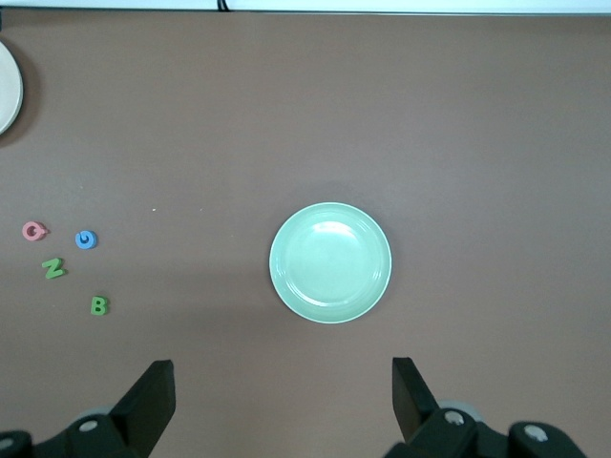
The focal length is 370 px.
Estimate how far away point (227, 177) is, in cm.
62.5
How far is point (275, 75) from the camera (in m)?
0.618
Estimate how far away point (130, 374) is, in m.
0.640
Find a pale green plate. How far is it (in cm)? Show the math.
Position in the image: (329, 257)
Endpoints: (269, 262), (390, 262)
Span in pixels = 390 − 269 = 121 px
Actual span ≈ 19.8 cm
Depth = focal length × actual span ÷ span in pixels = 370 × 19.8 ÷ 121 = 60.5 cm
